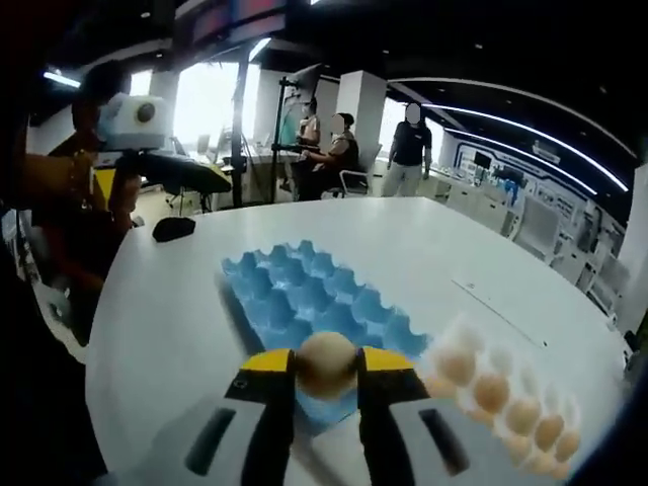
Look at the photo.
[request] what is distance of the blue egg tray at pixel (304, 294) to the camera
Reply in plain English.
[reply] 0.24 metres, roughly.
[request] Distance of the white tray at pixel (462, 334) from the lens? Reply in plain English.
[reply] The white tray at pixel (462, 334) sits about 0.19 metres away.
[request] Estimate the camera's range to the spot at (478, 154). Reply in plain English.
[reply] It's roughly 4.09 metres from the lens.
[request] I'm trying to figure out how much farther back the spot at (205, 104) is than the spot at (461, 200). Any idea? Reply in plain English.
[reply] I'd say 0.67 metres.
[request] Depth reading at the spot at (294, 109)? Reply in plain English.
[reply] 1.44 metres.
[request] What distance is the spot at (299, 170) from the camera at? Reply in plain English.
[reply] Approximately 2.01 metres.
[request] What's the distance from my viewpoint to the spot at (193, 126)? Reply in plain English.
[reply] It's 2.93 metres away.
